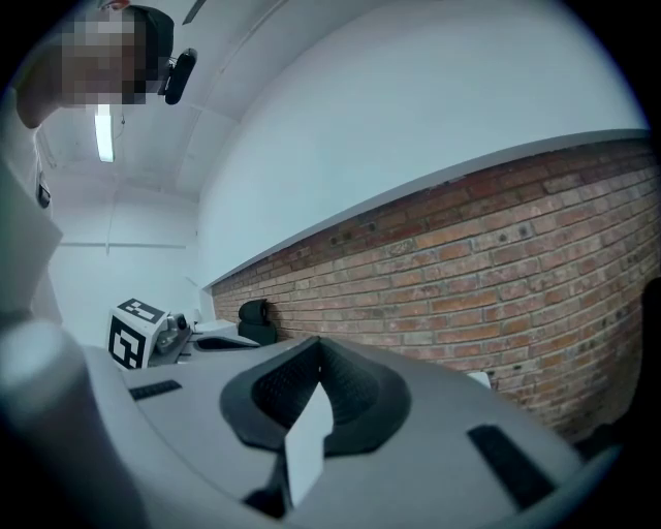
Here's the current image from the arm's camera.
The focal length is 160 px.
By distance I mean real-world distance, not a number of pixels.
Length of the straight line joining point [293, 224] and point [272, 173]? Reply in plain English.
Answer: Approximately 382 mm.
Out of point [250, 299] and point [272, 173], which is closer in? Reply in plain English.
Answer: Going with point [272, 173].
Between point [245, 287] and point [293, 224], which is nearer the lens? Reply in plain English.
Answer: Point [293, 224] sits closer.
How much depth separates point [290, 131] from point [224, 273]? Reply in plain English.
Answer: That's about 481 mm.
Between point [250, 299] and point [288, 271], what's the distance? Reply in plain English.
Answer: I'd say 546 mm.
